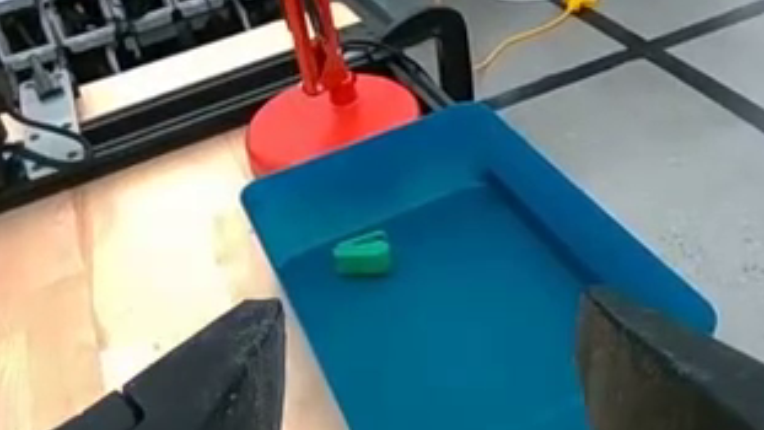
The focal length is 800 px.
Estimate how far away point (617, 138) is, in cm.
201.7
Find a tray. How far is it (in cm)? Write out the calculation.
Location: (438, 337)
Edge pixels: (323, 369), (620, 226)
Size in pixels = √((620 - 323)² + (369 - 226)²) = 330 px
Actual size ≈ 19.5 cm
Depth = focal length · actual size / size in pixels = 800 · 19.5 / 330 = 47.3 cm
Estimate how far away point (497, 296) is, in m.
0.509
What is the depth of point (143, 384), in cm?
7.6
